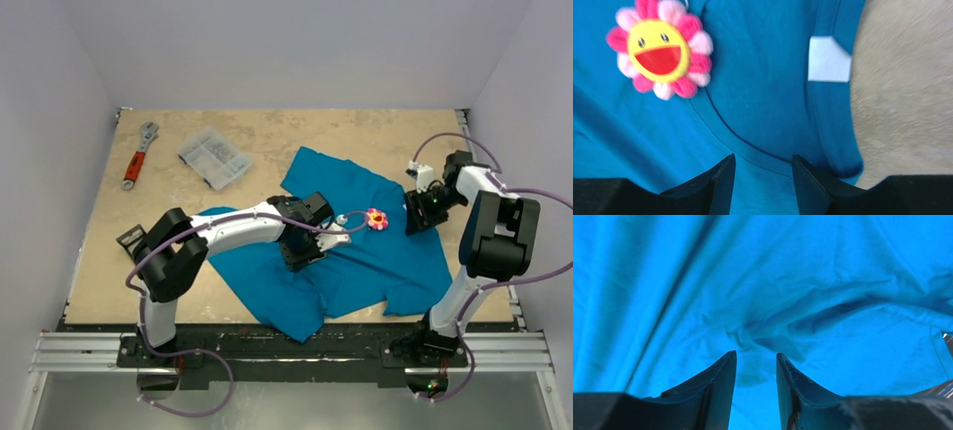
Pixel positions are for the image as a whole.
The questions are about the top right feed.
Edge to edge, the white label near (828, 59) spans 2.5 cm.
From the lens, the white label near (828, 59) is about 11.5 cm away.
